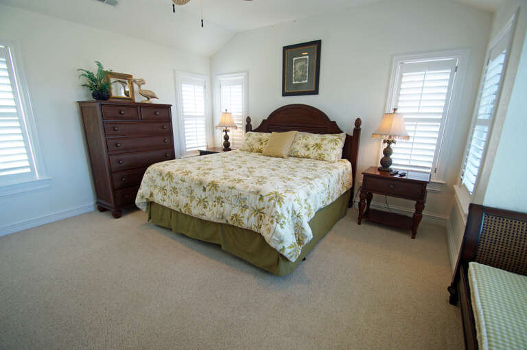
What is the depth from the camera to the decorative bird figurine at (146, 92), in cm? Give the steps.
Edge pixels: (139, 78), (151, 102)
Physical span parallel to the image plane ≈ 39.4 cm
Span in pixels = √((151 - 139)² + (102 - 78)²) = 27 px
Focal length ≈ 220 px
Depth = focal length × physical span / span in pixels = 220 × 39.4 / 27 = 321.0 cm
